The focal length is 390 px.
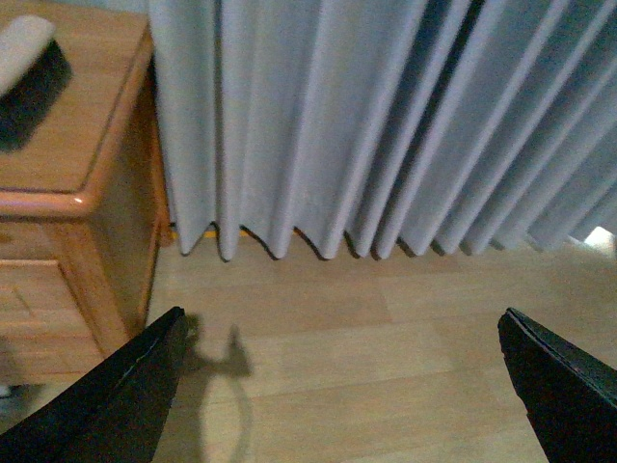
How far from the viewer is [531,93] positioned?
27.73 inches

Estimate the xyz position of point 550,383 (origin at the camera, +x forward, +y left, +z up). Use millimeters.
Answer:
(83, -53, -32)

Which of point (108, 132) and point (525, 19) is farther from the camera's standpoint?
point (525, 19)

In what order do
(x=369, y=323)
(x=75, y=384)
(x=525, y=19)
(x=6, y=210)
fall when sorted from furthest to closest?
(x=369, y=323) > (x=525, y=19) > (x=6, y=210) > (x=75, y=384)

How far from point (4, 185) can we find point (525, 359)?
362mm

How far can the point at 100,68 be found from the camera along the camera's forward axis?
426 mm

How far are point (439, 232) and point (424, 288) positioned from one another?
6.31 inches

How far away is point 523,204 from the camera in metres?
0.955

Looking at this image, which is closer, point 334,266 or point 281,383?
point 281,383

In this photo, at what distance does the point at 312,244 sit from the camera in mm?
972

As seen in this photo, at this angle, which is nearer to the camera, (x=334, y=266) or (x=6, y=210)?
(x=6, y=210)

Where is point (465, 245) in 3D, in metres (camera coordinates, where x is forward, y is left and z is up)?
(1.045, -0.427, -0.026)

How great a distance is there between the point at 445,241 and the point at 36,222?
89.2 cm

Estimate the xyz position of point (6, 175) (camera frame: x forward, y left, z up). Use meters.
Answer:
(0.304, 0.242, 0.049)

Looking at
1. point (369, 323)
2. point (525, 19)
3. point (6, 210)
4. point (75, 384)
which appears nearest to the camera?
point (75, 384)

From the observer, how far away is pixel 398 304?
90.2 cm

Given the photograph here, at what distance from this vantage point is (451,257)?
40.62 inches

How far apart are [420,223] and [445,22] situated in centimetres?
47.0

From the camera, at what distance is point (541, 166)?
0.816 m

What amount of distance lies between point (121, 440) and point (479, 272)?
1.061m

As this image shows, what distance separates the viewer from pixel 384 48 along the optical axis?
0.598 metres

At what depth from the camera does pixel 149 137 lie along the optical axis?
634 mm
